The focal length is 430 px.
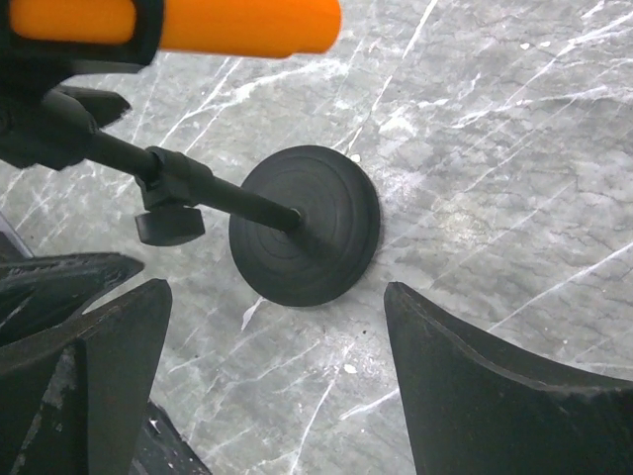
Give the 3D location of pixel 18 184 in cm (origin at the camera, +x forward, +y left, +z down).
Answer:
(49.2, 35.9, -6.4)

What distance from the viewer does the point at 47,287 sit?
0.513 feet

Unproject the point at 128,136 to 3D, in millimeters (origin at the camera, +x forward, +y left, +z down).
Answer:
(413, 187, -100)

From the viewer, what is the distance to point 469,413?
0.264 feet

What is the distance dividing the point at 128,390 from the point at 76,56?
9.0 cm

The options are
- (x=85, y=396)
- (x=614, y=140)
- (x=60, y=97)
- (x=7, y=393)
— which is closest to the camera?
(x=7, y=393)

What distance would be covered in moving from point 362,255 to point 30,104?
200 millimetres

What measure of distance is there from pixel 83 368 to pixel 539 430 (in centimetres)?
8.3

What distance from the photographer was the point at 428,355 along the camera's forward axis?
0.103 m

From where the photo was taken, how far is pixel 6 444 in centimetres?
6.3

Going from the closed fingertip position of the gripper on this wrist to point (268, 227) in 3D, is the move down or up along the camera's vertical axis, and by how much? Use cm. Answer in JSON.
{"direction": "up", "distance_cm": 2.5}

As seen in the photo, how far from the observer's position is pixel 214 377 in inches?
12.94

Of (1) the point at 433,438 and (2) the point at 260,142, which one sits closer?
(1) the point at 433,438

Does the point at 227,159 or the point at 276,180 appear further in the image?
the point at 227,159

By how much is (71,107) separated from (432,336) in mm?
135

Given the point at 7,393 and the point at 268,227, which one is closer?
the point at 7,393

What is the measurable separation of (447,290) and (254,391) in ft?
0.511

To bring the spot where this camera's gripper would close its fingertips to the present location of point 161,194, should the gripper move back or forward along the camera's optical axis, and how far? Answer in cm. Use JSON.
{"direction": "forward", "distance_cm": 2.8}

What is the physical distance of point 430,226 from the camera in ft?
0.896

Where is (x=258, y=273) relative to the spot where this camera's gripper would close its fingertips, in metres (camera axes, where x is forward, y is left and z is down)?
(0.161, 0.028, 0.008)

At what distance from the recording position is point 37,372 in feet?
0.232

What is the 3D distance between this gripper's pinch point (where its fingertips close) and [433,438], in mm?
70

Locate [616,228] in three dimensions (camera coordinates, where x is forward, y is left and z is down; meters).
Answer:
(0.231, -0.156, -0.005)

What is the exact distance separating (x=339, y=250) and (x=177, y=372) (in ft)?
0.577

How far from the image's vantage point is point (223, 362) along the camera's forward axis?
32.7 cm

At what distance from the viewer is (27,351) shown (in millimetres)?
79

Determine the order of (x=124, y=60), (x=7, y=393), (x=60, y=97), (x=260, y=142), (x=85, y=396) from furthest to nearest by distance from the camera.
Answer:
(x=260, y=142)
(x=60, y=97)
(x=124, y=60)
(x=85, y=396)
(x=7, y=393)
